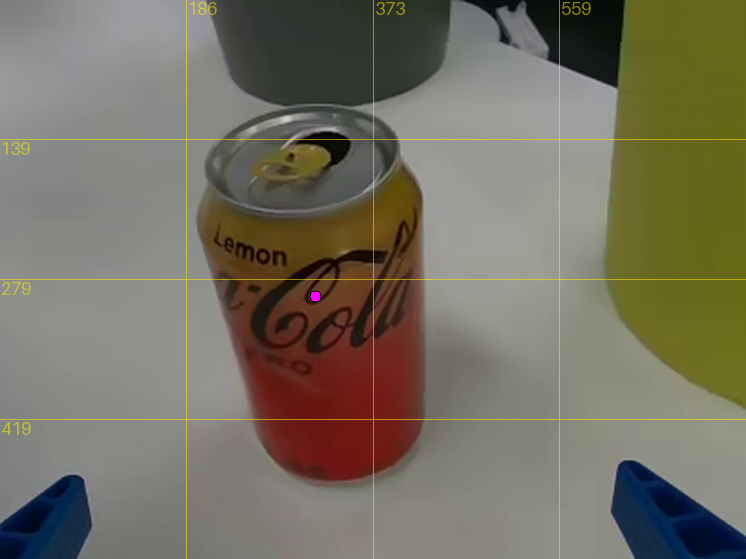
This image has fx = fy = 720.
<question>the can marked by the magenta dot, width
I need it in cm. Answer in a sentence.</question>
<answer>To grasp the can marked by the magenta dot, the gripper must open about 6.2 cm.</answer>
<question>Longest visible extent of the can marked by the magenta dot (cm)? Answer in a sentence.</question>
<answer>The overall length of the can marked by the magenta dot works out to 12.9 cm.</answer>
